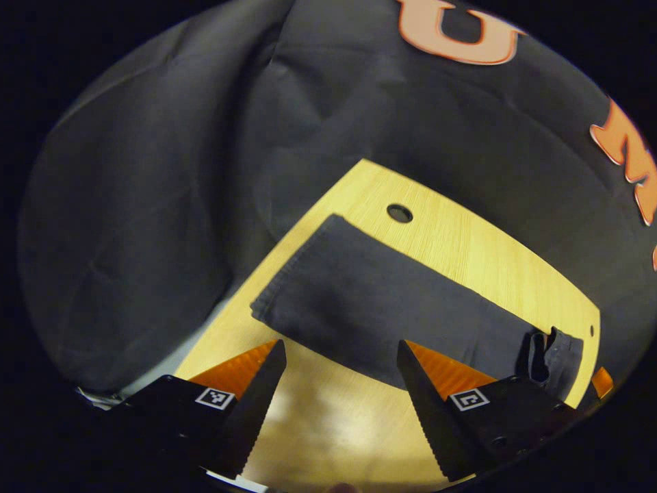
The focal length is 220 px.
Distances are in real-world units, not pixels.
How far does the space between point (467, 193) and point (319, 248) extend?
409 millimetres

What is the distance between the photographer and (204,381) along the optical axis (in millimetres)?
79

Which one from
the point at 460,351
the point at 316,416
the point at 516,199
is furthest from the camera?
the point at 516,199

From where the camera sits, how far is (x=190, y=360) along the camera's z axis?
19.8 cm

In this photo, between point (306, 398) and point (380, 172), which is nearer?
point (306, 398)

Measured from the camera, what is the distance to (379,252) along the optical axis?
1.120 ft

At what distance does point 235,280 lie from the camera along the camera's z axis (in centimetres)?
81.6

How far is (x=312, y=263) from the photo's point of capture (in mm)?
308

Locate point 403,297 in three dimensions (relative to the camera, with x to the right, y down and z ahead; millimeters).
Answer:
(108, 84, 296)

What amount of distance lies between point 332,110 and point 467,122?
318 mm

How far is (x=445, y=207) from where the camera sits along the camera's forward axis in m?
0.464

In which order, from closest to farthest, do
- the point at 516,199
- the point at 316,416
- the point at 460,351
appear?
the point at 316,416 < the point at 460,351 < the point at 516,199

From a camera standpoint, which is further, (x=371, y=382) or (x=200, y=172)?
(x=200, y=172)

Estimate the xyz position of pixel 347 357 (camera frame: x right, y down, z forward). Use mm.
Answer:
(21, 151, 232)

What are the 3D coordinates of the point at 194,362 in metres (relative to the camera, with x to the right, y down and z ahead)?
(-0.169, 0.159, 0.197)

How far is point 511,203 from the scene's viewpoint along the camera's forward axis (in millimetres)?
387

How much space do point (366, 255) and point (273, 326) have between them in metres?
0.181

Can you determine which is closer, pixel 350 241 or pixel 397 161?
pixel 350 241

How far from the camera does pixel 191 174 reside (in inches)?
16.11

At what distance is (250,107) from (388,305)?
0.591 m

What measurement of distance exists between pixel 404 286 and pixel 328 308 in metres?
0.122

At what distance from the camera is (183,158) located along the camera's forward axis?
1.203 feet

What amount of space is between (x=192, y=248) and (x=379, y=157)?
582 mm
